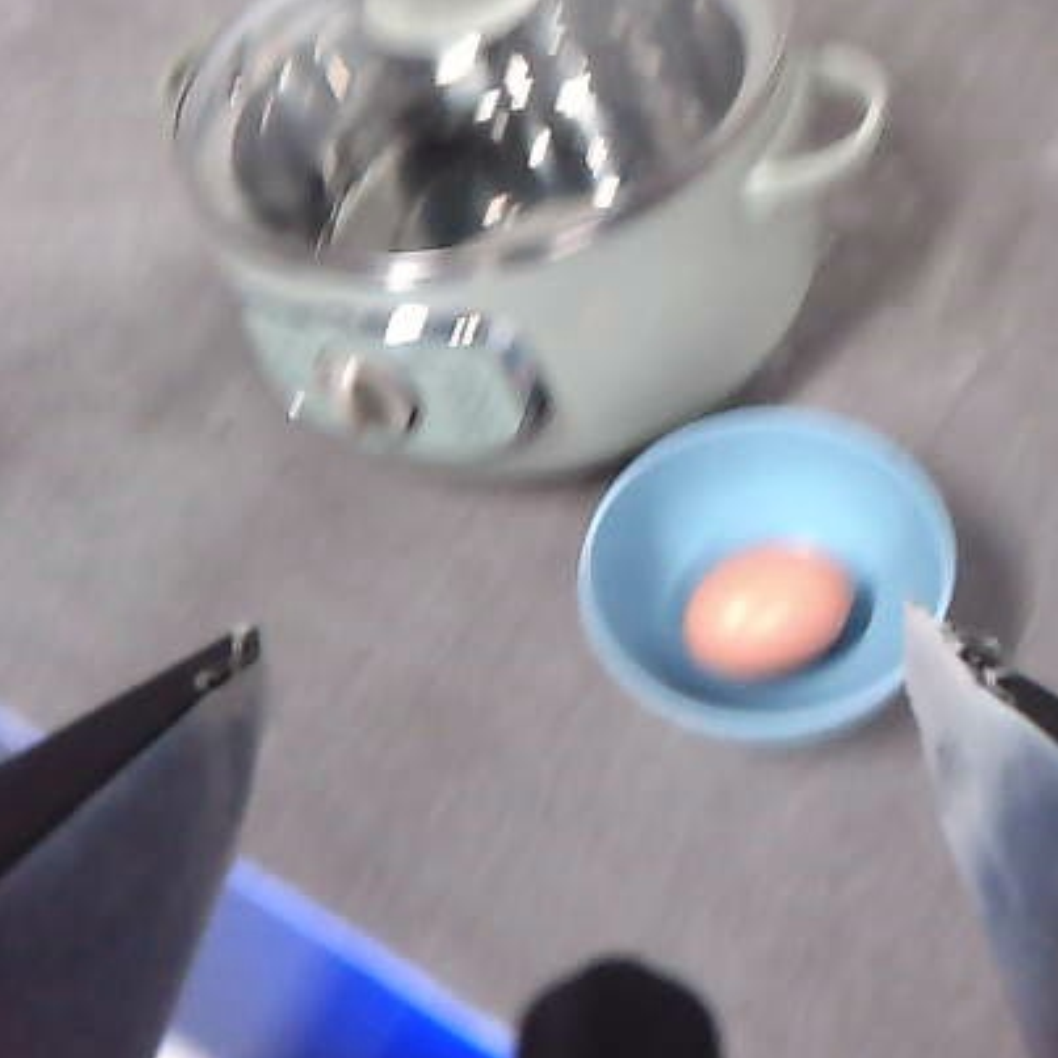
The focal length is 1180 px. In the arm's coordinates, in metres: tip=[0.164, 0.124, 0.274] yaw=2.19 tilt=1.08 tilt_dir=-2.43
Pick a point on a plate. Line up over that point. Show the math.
Plate: at (723, 486)
Where the gripper would land: below the picture
Gap right in the picture ≈ 0.008 m
Gap up in the picture ≈ 0.193 m
Picture right, in the arm's axes = (cos(yaw), sin(yaw)) = (cos(2.19), sin(2.19)) = (-0.580, 0.814)
Picture up, in the arm's axes = (-sin(yaw), cos(yaw)) = (-0.814, -0.580)
Move = gap right · picture right + gap up · picture up = 0.008 · (-0.580, 0.814) + 0.193 · (-0.814, -0.580) = (-0.162, -0.105) m
New position = tip + move = (0.164, 0.124) + (-0.162, -0.105) = (0.002, 0.019) m
Length of the move = √((-0.162)² + (-0.105)²) = 0.193 m
Lined up already (within 0.02 m)? 0.193 ≥ 0.02, so no
